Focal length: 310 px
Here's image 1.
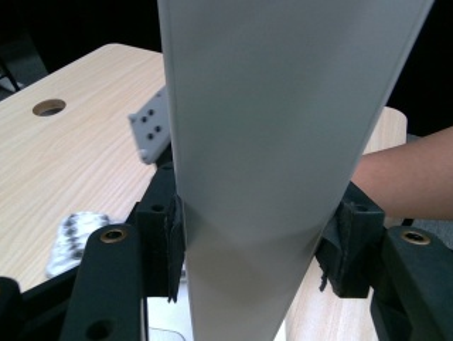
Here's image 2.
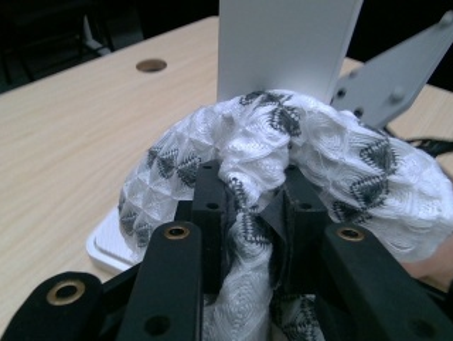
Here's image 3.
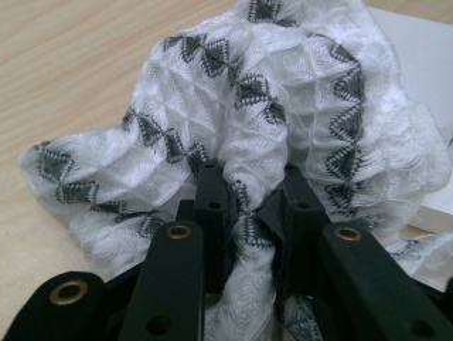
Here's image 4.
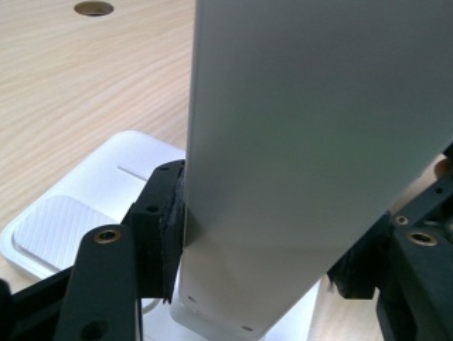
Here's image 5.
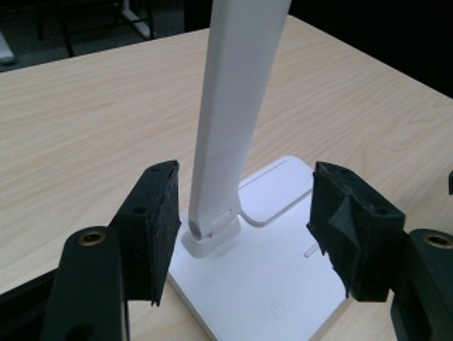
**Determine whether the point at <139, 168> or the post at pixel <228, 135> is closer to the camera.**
The post at pixel <228, 135>

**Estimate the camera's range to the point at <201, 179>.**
17cm

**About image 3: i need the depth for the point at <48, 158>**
8cm

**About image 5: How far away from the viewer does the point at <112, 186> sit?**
27cm

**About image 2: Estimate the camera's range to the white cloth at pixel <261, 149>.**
9cm

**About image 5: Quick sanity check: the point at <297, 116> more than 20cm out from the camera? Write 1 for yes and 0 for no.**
1

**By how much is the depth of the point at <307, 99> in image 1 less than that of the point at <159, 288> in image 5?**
2cm

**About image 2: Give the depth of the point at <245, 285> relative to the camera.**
8cm

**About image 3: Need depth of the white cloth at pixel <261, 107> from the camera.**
8cm

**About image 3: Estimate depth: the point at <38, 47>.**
15cm

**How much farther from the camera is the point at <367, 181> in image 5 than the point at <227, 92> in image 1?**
27cm

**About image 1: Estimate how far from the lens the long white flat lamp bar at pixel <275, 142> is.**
7cm

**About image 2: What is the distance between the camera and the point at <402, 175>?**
9cm

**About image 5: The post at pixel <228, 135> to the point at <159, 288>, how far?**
9cm

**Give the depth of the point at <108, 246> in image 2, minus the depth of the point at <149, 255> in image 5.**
16cm

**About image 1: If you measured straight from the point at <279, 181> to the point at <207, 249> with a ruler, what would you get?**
3cm

